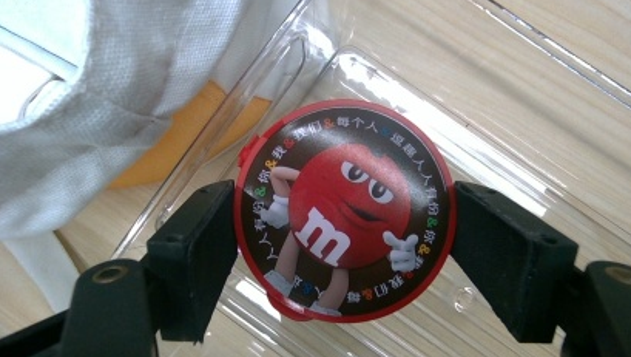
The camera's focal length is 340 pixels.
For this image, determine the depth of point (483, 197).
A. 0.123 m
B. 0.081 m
B.

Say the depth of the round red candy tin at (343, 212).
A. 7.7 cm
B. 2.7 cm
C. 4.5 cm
A.

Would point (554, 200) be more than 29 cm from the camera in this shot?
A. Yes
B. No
B.

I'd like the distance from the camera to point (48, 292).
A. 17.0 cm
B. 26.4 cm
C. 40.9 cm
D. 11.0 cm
A.

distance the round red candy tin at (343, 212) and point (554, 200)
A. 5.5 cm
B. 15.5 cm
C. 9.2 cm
B.

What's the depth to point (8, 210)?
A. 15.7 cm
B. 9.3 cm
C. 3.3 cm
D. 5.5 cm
B.

